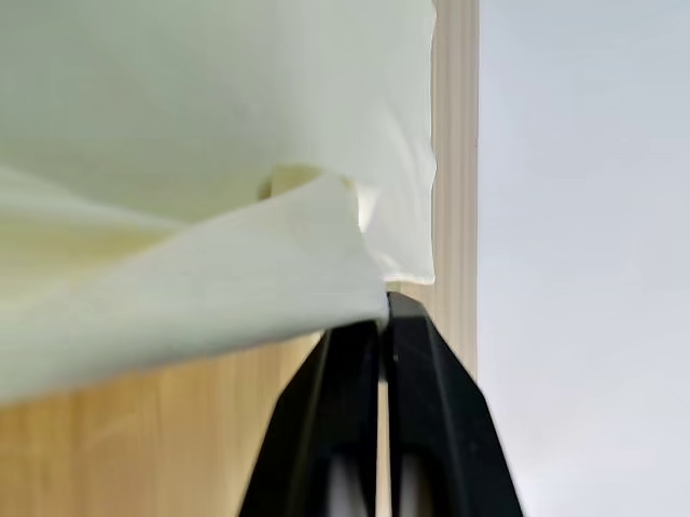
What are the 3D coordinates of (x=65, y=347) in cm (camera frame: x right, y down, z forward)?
(-8.4, 2.1, 9.7)

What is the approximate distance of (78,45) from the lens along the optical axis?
0.096 m

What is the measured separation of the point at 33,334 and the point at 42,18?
0.089 meters

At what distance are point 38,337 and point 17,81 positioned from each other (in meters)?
0.071

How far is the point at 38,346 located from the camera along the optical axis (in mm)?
93

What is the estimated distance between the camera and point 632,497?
0.515m

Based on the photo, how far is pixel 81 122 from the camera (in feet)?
0.324

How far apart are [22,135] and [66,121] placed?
12 millimetres

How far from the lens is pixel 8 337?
0.089 metres

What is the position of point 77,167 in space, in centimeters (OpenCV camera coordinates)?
(-8.3, -3.3, 9.9)

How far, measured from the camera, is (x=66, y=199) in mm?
97

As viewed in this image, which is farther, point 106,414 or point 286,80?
point 286,80

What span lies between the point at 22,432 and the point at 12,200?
0.067 m

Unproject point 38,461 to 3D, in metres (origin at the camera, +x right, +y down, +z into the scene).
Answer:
(-0.097, 0.057, 0.099)

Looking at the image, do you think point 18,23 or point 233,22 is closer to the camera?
point 18,23

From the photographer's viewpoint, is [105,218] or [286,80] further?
[286,80]

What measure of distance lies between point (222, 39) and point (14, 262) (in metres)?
0.109

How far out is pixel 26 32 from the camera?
86mm

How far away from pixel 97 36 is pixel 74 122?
1.10 inches

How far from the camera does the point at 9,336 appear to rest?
89mm

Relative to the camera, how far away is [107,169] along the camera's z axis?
105mm
